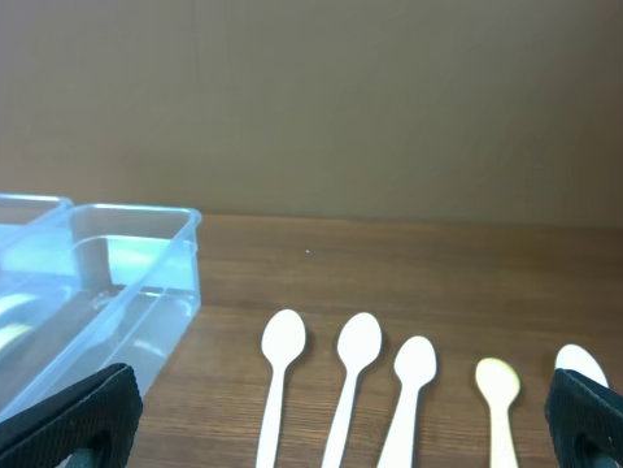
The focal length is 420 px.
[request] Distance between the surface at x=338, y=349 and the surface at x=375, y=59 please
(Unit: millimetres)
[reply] 366
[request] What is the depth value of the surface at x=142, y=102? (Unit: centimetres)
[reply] 59.2
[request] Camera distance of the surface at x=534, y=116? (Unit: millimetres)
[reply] 541
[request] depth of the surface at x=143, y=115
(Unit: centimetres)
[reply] 60.0
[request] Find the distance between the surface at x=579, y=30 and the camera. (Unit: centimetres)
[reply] 49.0
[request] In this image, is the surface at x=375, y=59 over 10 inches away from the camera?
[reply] Yes
